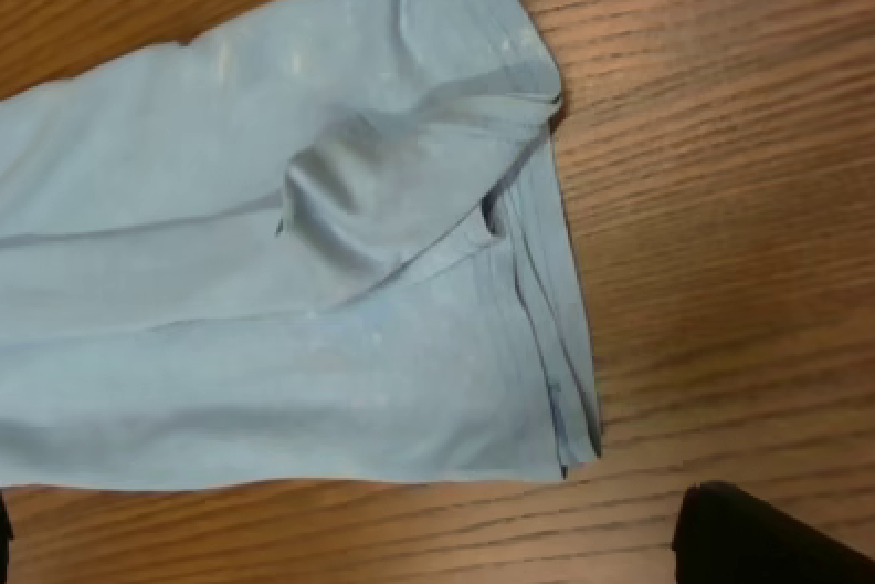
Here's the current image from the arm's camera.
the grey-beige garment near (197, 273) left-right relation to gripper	Left
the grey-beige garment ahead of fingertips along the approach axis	213 millimetres
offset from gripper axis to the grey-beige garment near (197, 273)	Left 64 millimetres / down 67 millimetres
